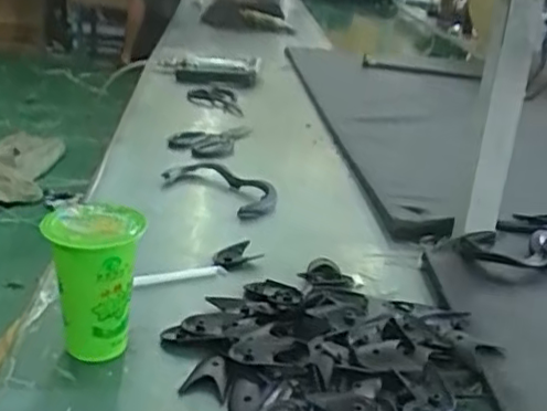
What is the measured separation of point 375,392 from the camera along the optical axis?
2.055 ft

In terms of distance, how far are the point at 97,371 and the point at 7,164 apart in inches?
82.11

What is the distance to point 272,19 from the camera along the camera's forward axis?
1.993 metres

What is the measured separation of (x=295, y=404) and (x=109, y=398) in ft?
0.523

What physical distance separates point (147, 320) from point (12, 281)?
1.471 m

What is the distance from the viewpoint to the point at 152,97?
1388 mm

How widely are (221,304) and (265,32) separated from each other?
1.393 metres

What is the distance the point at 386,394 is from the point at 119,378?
240mm

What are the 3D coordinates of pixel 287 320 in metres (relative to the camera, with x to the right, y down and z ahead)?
(0.014, 0.115, 0.696)

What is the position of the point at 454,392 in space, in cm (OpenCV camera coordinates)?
(16.7, 17.3, 64.1)

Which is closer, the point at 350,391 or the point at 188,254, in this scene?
the point at 350,391

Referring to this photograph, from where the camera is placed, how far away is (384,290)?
0.793 m

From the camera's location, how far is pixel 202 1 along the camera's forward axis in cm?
215.5

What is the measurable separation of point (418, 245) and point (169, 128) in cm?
53.6

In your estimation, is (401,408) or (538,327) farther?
(538,327)

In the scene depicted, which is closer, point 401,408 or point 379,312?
point 401,408

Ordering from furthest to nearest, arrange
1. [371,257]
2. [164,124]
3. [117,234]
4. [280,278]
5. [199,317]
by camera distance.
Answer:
[164,124] > [371,257] > [280,278] > [199,317] > [117,234]

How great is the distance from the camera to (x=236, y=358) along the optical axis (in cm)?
64.1

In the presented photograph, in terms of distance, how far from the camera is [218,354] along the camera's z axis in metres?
0.648

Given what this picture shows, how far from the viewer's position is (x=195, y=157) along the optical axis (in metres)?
1.091

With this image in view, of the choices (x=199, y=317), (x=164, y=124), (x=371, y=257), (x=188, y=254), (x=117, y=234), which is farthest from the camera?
(x=164, y=124)

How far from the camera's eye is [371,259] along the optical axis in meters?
0.858

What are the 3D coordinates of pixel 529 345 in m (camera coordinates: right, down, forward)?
(0.260, 0.141, 0.704)
